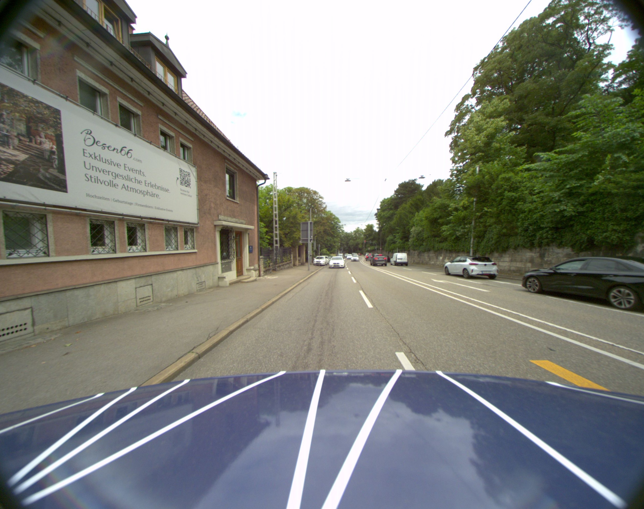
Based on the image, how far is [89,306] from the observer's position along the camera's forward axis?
15.7ft

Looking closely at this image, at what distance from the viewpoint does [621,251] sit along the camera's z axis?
943cm

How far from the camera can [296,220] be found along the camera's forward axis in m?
25.7

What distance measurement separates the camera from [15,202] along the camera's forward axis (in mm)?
3705

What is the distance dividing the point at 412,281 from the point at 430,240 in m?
18.4

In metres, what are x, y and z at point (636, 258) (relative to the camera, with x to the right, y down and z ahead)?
(12.38, 0.05, 8.92)

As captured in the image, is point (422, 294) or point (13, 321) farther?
point (422, 294)

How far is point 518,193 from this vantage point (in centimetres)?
1490

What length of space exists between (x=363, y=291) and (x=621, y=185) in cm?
1102

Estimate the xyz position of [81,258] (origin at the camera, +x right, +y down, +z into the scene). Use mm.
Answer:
(-5023, 25, 4696)

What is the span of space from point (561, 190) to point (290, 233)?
22632mm

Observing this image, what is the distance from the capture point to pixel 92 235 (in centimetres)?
535

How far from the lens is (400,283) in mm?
12115

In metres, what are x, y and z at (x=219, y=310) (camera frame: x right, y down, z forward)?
(-2.98, 1.54, 6.50)

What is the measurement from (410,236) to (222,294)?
33.8m

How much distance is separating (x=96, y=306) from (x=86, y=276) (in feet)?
2.15

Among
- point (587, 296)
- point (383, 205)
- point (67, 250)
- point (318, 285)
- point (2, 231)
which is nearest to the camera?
point (2, 231)

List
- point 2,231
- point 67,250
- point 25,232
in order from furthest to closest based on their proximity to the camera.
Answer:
point 67,250 > point 25,232 > point 2,231

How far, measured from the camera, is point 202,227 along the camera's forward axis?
886 centimetres

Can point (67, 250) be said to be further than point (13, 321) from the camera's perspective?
Yes

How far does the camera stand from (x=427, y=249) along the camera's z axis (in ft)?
97.9

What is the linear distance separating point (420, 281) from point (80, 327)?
13.2m

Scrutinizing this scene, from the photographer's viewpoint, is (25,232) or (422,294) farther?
(422,294)
